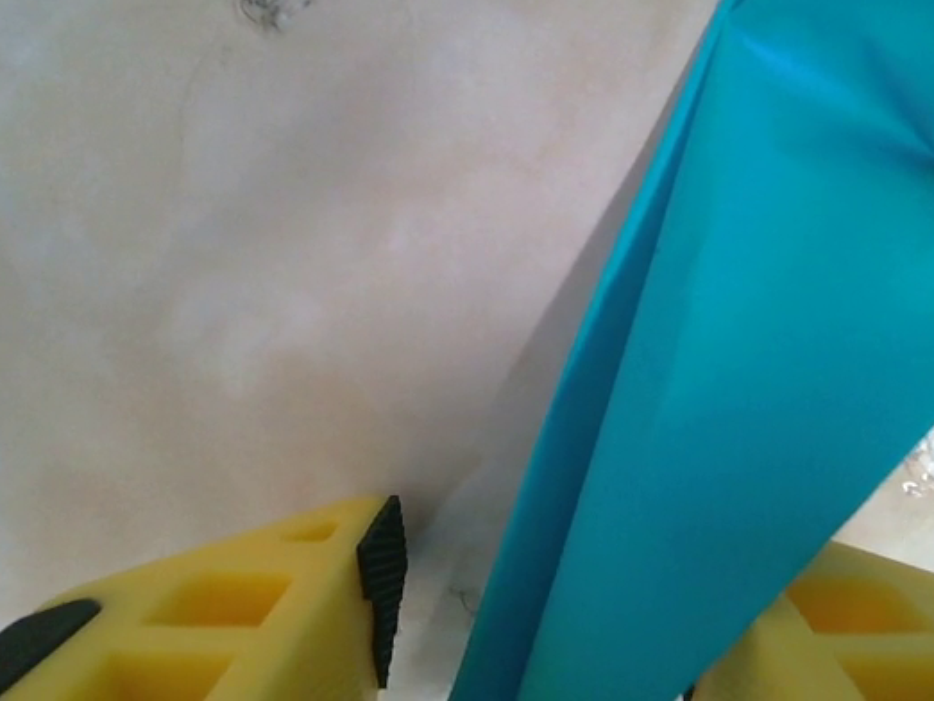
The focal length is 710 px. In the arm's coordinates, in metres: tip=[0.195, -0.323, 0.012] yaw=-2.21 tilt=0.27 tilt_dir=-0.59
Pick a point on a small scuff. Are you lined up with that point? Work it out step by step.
Small scuff: pixel (269, 4)
Going straight down, the gripper lands at: (536, 534)
Gap right in the picture ≈ -0.031 m
Gap up in the picture ≈ 0.067 m
Picture right, in the arm's axes = (cos(yaw), sin(yaw)) = (cos(-2.21), sin(-2.21)) = (-0.597, -0.803)
Picture up, in the arm's axes = (-sin(yaw), cos(yaw)) = (0.803, -0.597)
Move = gap right × picture right + gap up × picture up = -0.031 × (-0.597, -0.803) + 0.067 × (0.803, -0.597) = (0.072, -0.015) m
New position = tip + move = (0.195, -0.323) + (0.072, -0.015) = (0.267, -0.338) m
Length of the move = √(0.072² + (-0.015)²) = 0.074 m
Lined up (within 0.02 m)? 0.074 ≥ 0.02, so no
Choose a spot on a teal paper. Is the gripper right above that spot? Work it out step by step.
Teal paper: pixel (818, 276)
Going straight down, the gripper lands at: (536, 534)
Gap right in the picture ≈ 0.031 m
Gap up in the picture ≈ 0.037 m
Picture right, in the arm's axes = (cos(yaw), sin(yaw)) = (cos(-2.21), sin(-2.21)) = (-0.597, -0.803)
Picture up, in the arm's axes = (-sin(yaw), cos(yaw)) = (0.803, -0.597)
Move = gap right × picture right + gap up × picture up = 0.031 × (-0.597, -0.803) + 0.037 × (0.803, -0.597) = (0.011, -0.047) m
New position = tip + move = (0.195, -0.323) + (0.011, -0.047) = (0.206, -0.370) m
Length of the move = √(0.011² + (-0.047)²) = 0.048 m
Lined up (within 0.02 m)? 0.048 ≥ 0.02, so no
